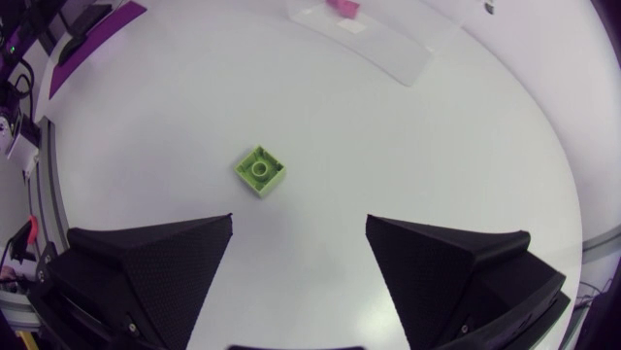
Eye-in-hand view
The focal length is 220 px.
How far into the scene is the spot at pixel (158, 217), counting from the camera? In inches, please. About 7.0 inches
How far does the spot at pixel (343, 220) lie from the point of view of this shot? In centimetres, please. About 18.9 centimetres
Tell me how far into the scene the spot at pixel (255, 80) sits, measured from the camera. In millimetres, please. About 247 millimetres
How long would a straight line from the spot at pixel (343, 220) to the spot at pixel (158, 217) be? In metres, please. About 0.175 metres
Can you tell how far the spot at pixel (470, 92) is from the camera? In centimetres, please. About 27.5 centimetres
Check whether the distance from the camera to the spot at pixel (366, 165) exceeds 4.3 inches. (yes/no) Yes
